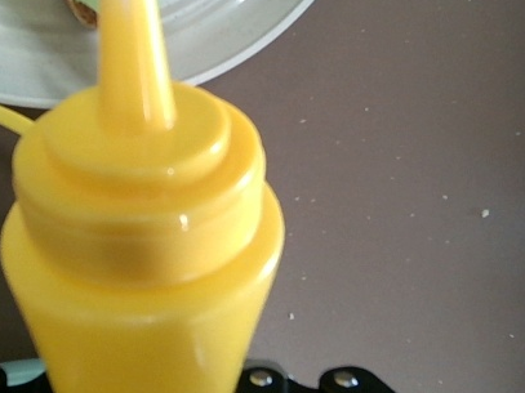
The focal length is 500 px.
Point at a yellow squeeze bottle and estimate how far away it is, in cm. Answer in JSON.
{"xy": [143, 232], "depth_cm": 6.9}
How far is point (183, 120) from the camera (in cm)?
8.1
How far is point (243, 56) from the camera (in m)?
0.161
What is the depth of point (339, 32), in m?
0.204
